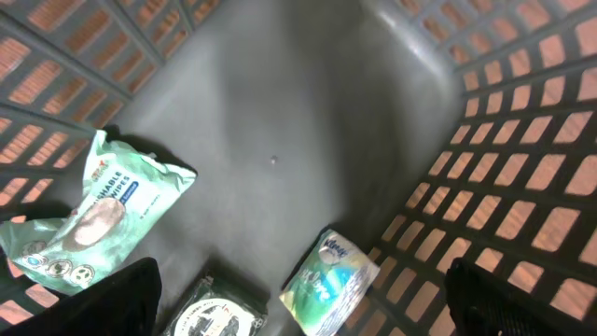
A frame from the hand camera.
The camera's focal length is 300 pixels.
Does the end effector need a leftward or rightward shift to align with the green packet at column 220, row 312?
Left.

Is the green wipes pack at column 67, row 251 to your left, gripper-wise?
Yes.

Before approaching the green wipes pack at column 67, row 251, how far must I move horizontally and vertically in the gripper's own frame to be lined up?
Left by 15.6 centimetres, then down by 6.7 centimetres.

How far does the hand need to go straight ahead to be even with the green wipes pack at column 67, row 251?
8.5 centimetres.

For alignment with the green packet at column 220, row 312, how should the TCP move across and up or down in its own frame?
Left by 6.2 centimetres, then down by 13.1 centimetres.

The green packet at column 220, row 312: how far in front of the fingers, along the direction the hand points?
9.0 centimetres.

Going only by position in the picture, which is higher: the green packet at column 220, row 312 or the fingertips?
The fingertips.

